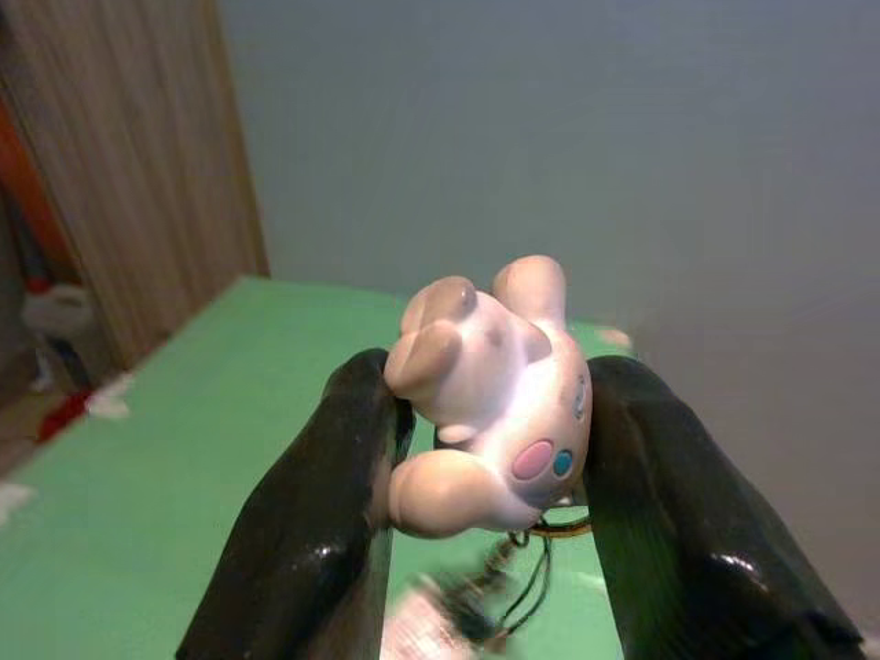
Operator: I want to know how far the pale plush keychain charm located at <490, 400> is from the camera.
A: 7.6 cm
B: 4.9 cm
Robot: A
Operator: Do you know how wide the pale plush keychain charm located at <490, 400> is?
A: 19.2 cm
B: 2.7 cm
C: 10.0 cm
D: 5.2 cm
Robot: B
